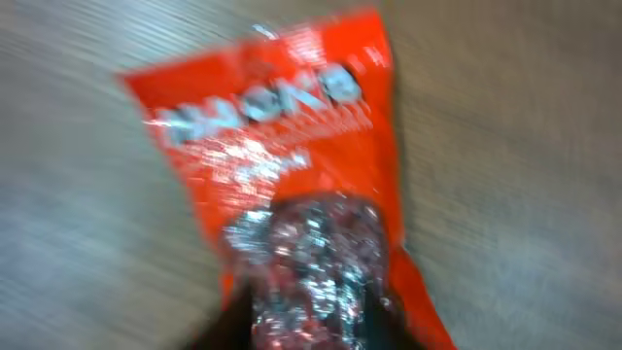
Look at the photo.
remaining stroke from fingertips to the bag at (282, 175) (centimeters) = 3.9
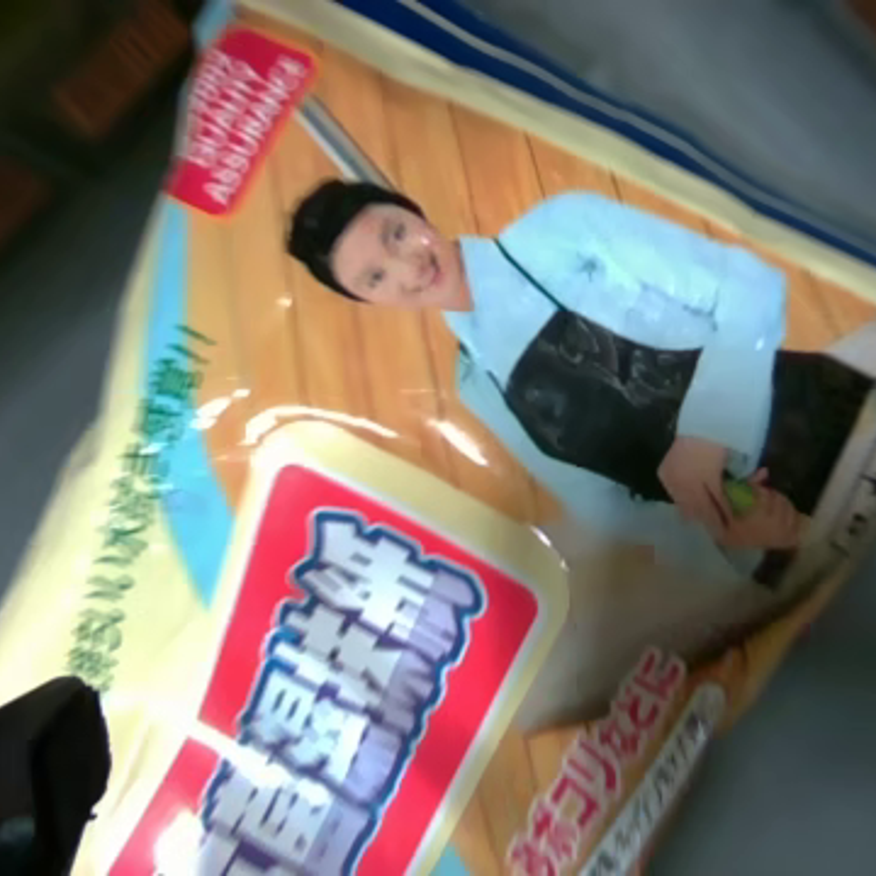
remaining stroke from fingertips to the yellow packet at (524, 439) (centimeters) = 4.3
